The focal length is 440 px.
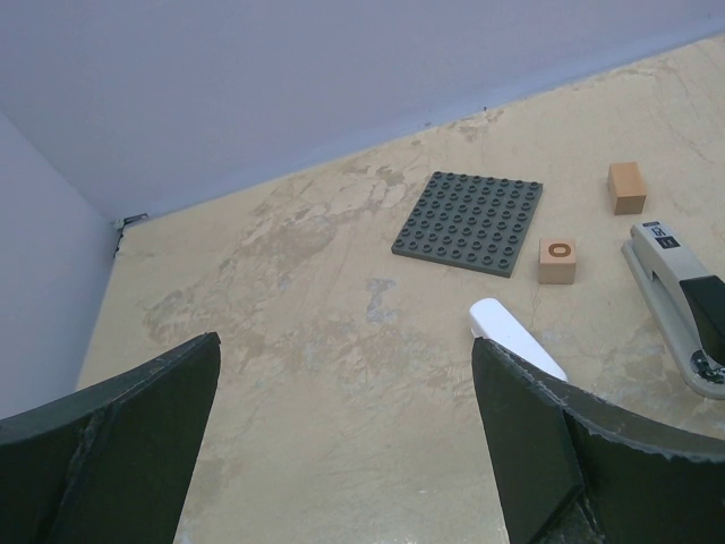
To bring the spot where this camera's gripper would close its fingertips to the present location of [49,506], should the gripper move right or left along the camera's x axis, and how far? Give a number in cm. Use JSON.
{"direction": "left", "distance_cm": 4.2}

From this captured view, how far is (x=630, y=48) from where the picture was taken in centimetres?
60.1

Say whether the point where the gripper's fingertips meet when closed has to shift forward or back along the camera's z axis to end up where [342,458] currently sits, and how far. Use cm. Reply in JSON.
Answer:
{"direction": "forward", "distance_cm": 20.9}

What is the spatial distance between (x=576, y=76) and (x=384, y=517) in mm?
600

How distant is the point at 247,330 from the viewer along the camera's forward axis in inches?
18.45

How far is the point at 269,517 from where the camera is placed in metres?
0.343

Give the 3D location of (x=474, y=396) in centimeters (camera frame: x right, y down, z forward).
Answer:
(8.6, 9.9, 36.2)

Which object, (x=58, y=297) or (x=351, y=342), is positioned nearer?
(x=351, y=342)

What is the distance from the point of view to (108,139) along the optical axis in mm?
599

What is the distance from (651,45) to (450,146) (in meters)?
0.319

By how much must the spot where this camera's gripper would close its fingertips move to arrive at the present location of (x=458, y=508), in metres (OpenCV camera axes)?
(0.071, 0.142, 0.165)

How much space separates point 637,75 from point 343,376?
538 millimetres

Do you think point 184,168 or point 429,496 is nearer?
point 429,496

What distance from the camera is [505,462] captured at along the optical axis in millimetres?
114

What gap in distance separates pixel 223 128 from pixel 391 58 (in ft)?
0.813

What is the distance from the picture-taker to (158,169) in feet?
2.108

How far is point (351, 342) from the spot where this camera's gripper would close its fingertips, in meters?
0.280

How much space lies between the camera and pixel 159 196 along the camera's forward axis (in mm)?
675

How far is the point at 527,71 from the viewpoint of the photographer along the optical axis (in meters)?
0.615

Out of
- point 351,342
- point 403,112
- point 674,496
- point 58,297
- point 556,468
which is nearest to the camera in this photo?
point 674,496

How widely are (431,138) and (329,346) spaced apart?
32.8 cm

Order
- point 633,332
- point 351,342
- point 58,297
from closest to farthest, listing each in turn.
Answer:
point 633,332, point 351,342, point 58,297

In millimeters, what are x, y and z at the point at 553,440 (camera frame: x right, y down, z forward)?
(36, 32, 86)

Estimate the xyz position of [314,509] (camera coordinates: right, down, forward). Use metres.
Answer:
(-0.043, 0.180, 0.338)

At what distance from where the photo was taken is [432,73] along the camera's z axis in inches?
23.51

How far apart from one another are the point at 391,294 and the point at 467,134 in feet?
0.879
